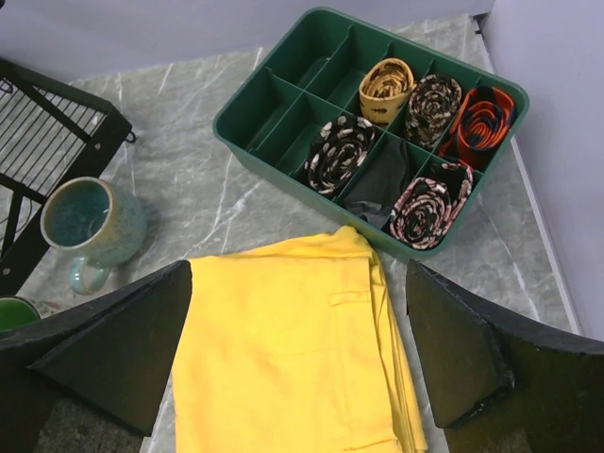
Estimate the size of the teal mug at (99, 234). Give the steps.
Physical span ≈ 11.6 cm
Edge pixels: (70, 181), (117, 265)
Span in the image = √((117 - 70)² + (265 - 181)²) = 96 px
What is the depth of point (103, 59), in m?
0.592
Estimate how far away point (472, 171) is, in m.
0.387
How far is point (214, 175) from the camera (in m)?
0.522
